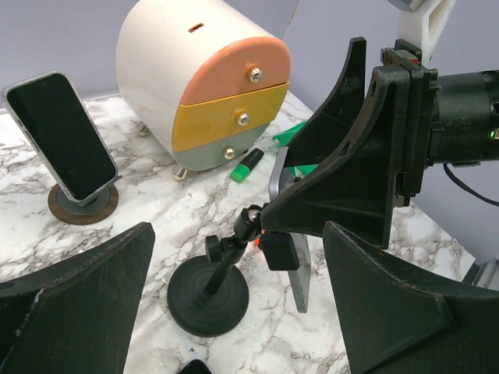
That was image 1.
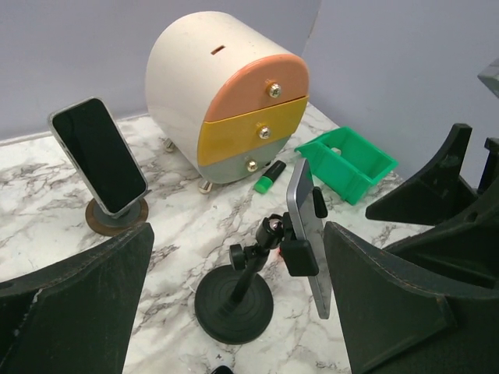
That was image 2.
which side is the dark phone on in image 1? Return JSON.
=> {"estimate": "left"}
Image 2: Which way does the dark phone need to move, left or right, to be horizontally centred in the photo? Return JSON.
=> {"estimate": "right"}
